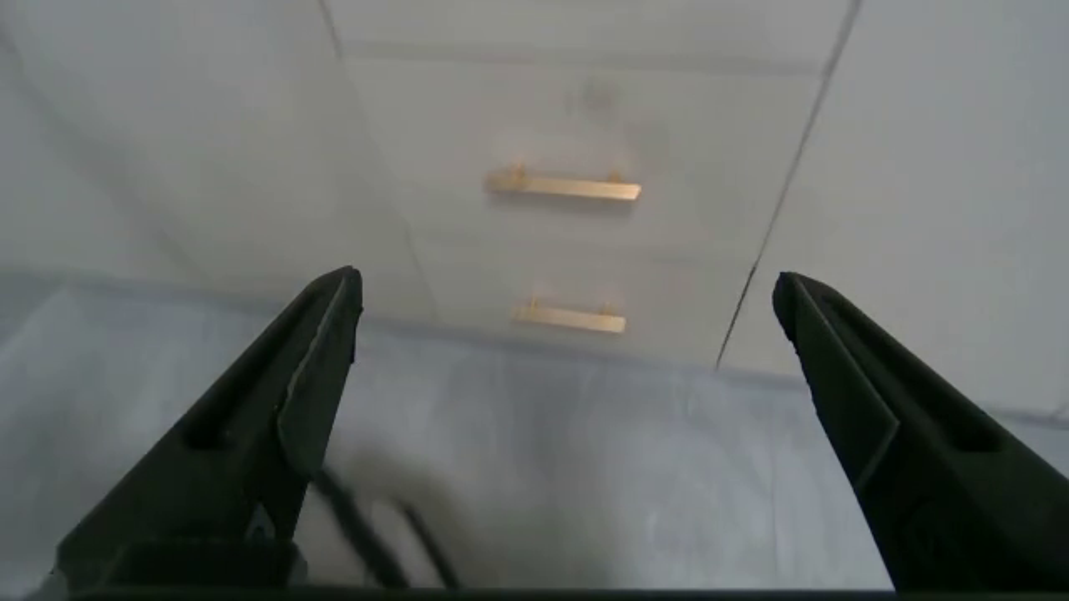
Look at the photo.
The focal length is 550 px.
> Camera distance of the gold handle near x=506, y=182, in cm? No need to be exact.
55 cm
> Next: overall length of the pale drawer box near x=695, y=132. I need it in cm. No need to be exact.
38 cm
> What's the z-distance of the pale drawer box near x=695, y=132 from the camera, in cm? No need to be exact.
47 cm
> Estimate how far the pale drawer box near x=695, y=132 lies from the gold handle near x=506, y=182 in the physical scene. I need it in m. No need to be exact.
0.19 m
